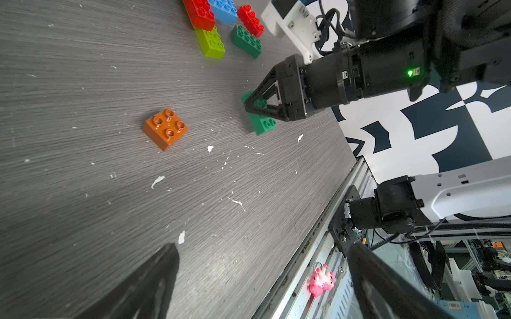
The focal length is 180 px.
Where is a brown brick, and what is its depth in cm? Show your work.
Position in the image: (165, 129)
Edges: (151, 139), (177, 116)
Apparent size = √((177 - 151)² + (139 - 116)²) = 35 px
Real size ≈ 3.6 cm
Distance = focal length · real size / apparent size = 180 · 3.6 / 35 = 18.5 cm
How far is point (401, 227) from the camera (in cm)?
34.8
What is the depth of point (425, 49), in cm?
16.1
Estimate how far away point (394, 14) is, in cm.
14.6
